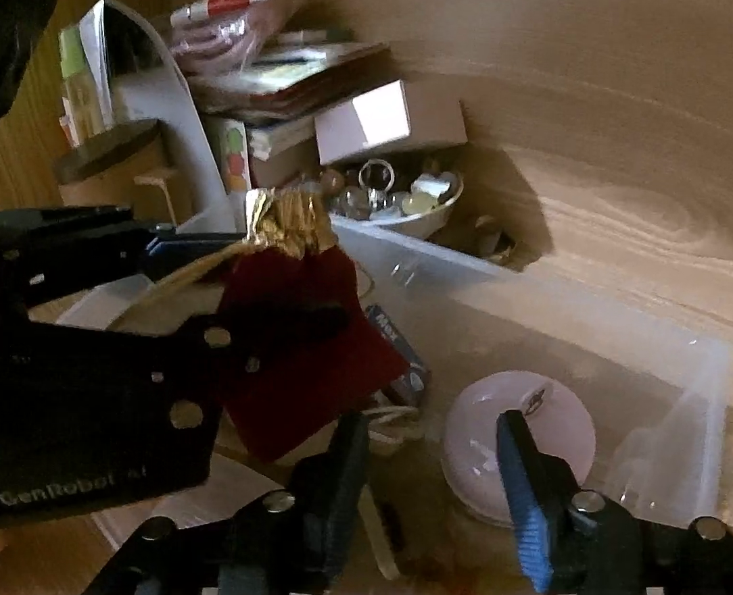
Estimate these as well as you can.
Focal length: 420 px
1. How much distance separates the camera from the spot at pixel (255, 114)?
It's about 237 millimetres away.
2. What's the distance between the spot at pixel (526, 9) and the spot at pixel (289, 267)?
About 208 millimetres, straight-line.
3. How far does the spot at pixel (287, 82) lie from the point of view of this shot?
Roughly 210 millimetres.
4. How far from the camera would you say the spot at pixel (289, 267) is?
144 millimetres.
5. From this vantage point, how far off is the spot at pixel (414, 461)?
It's about 171 millimetres away.
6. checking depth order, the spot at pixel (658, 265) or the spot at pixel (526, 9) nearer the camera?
The spot at pixel (526, 9), it seems.
